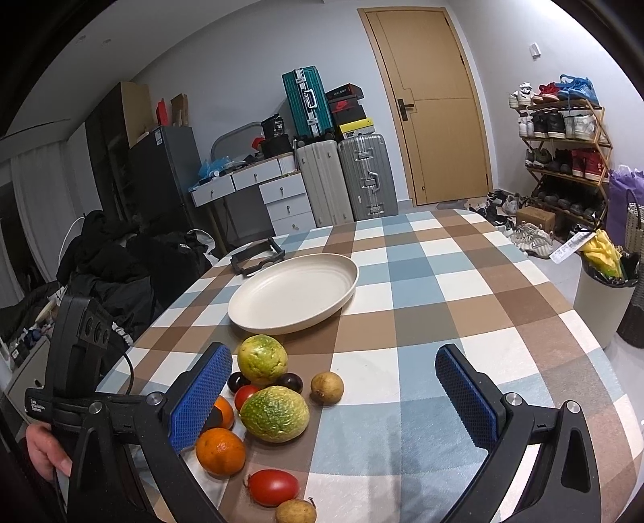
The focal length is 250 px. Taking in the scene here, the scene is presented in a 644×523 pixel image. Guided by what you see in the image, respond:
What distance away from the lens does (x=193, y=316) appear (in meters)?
0.418

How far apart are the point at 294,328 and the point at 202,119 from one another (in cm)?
286.6

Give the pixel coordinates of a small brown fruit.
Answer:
[296,512]

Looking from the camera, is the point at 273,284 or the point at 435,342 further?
the point at 273,284

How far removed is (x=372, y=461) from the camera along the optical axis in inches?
5.81

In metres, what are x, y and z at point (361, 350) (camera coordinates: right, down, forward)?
(0.031, 0.079, 0.261)

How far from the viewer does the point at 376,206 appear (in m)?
2.014

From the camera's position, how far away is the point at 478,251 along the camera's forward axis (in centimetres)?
38.4

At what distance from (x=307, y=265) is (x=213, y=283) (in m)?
0.259

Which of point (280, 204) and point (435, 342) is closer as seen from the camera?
point (435, 342)

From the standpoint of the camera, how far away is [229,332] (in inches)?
13.58

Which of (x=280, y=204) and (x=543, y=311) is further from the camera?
(x=280, y=204)

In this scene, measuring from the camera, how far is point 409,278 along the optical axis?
0.367m

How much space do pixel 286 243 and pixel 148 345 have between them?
17.99 inches

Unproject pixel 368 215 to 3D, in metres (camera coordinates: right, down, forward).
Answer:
(0.301, -0.529, 2.051)

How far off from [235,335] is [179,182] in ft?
7.386

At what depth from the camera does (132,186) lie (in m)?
1.942

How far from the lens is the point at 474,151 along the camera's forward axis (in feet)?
7.030
